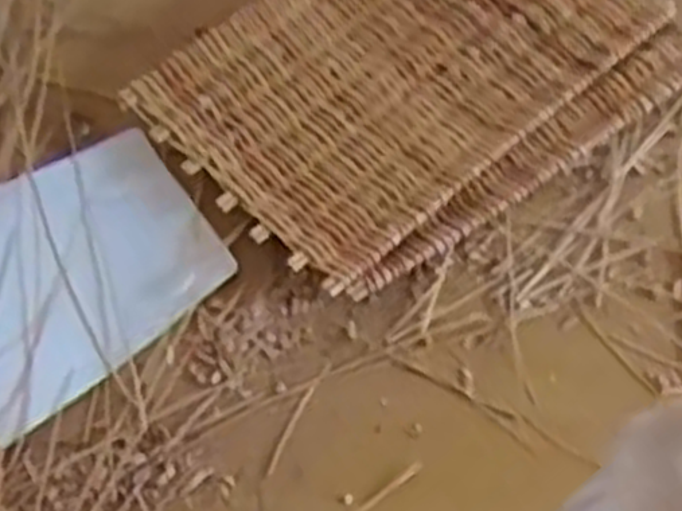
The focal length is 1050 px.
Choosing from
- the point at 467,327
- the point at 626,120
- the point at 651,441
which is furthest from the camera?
the point at 626,120

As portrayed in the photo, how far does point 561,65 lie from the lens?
116.9 centimetres

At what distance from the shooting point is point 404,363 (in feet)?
3.351

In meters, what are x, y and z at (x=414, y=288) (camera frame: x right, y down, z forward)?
(0.074, 0.033, 1.057)

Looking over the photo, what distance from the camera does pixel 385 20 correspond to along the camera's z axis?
1179mm

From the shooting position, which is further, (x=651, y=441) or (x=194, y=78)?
(x=194, y=78)

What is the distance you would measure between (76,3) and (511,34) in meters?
0.532

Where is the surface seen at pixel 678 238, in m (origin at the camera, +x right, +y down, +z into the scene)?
(0.345, -0.018, 1.095)

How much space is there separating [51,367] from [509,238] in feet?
1.557

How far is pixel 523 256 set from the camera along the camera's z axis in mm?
1084

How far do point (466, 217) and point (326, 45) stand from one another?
9.88 inches

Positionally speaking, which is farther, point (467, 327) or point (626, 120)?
point (626, 120)

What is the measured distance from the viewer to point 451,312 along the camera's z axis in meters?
1.046

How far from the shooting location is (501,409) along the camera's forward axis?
1.006 metres

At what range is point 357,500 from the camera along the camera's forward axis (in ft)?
3.121

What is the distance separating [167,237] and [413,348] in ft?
0.903

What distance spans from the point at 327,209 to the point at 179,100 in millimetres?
200

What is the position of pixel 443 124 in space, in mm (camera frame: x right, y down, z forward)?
(109, -140, 1125)

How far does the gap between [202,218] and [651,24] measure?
1.794ft

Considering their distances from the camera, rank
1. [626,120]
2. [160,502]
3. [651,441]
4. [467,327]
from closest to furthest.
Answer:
[651,441] → [160,502] → [467,327] → [626,120]

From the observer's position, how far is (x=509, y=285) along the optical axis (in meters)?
1.065

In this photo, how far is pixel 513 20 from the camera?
118.6 cm
